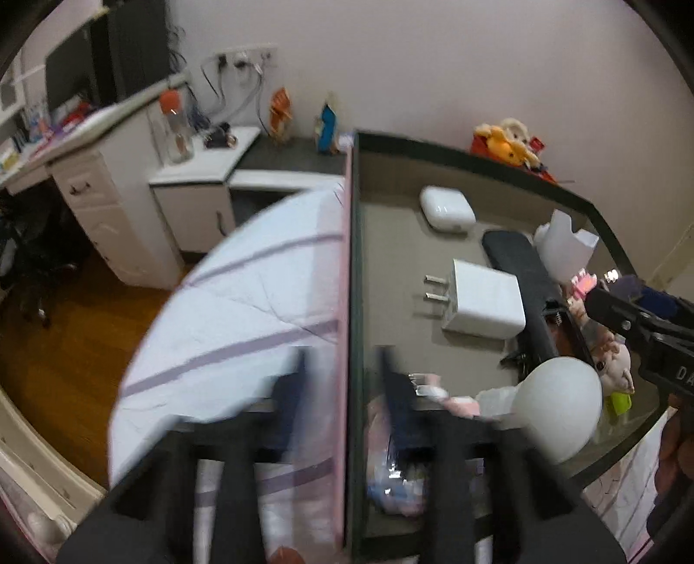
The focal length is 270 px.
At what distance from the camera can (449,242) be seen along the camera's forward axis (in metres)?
0.192

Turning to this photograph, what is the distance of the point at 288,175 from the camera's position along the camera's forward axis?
76.4 cm

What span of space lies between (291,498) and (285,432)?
0.186ft

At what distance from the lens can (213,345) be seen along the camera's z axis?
131mm

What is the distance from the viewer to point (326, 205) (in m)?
0.206

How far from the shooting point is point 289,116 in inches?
31.50

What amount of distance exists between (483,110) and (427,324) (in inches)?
42.21

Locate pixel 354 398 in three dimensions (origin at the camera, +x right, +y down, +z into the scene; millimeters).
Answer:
(4, 34, 75)

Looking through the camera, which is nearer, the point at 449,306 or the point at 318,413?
the point at 318,413

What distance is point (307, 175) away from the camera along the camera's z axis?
0.770m

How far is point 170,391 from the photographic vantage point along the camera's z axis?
11.2 cm

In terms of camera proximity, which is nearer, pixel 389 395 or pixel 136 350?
pixel 389 395

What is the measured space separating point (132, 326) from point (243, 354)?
1.086 metres

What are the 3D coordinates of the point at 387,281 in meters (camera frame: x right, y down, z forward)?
(0.029, -0.003, 0.165)

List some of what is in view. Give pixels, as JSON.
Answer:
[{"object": "pink tray", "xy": [347, 260]}]

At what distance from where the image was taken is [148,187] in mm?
687

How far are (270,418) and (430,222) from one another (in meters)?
0.176

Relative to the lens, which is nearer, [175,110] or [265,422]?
[265,422]
